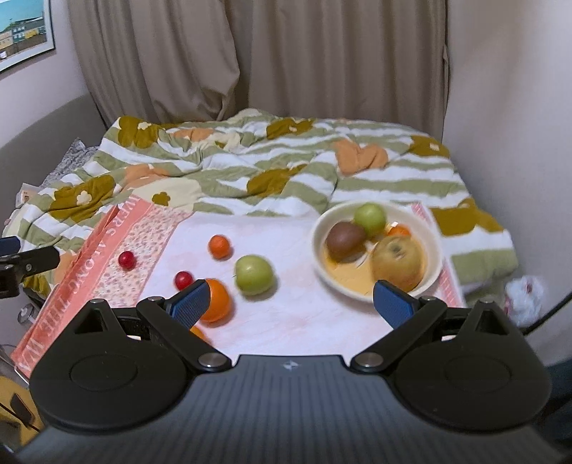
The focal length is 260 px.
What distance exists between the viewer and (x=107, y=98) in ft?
4.294

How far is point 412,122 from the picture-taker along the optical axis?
1.383m

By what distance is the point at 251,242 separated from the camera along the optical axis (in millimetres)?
436

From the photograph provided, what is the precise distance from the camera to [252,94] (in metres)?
1.373

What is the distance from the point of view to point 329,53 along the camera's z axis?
1.187 m

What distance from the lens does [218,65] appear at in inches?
46.10

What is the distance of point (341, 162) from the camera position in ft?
2.997

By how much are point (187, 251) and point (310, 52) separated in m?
1.241

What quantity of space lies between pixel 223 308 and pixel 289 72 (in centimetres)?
135.1

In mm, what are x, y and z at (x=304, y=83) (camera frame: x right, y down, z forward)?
(79, -750, 1336)

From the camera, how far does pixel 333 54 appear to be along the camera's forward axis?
118.8 centimetres

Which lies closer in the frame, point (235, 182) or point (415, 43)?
point (235, 182)

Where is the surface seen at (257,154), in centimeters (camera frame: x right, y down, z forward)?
(-13.2, -26.3, 105.8)

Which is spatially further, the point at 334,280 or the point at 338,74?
the point at 338,74

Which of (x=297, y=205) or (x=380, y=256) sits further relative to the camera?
(x=297, y=205)

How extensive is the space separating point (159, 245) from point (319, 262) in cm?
28.9

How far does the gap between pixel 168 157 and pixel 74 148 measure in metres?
0.766

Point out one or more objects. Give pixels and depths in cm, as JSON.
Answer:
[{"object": "green apple", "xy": [255, 274], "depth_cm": 33.6}, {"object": "bowl", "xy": [434, 246], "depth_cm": 36.4}]
